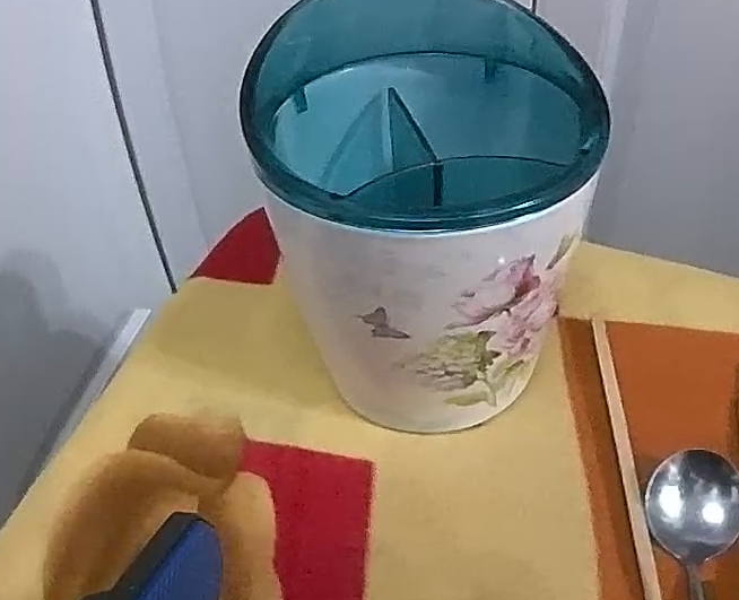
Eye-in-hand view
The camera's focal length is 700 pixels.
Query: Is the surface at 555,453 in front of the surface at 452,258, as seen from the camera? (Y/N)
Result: N
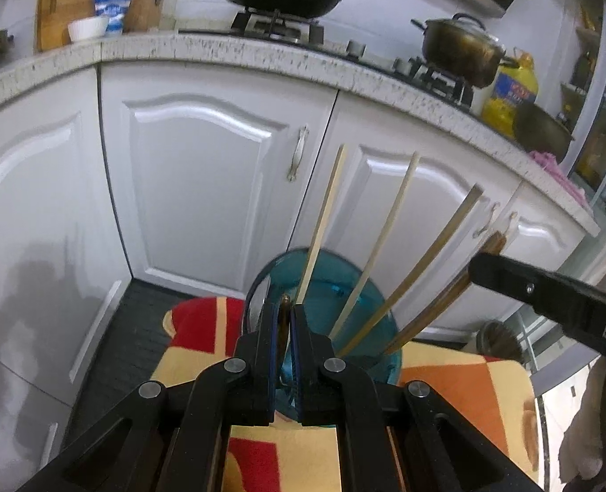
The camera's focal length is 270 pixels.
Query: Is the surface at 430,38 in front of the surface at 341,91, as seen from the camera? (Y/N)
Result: N
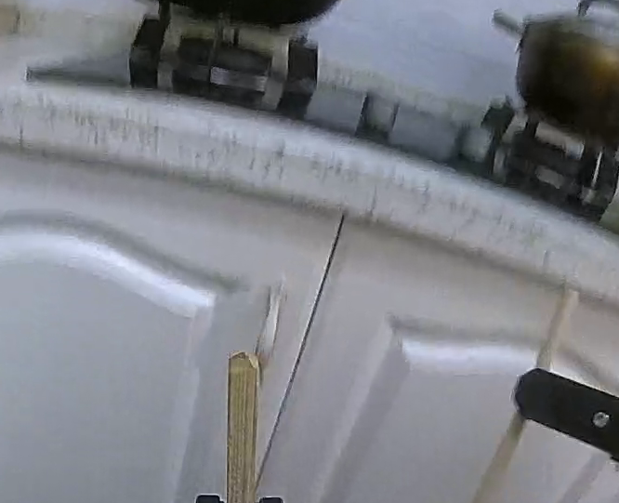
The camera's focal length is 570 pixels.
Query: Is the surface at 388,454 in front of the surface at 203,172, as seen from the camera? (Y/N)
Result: N
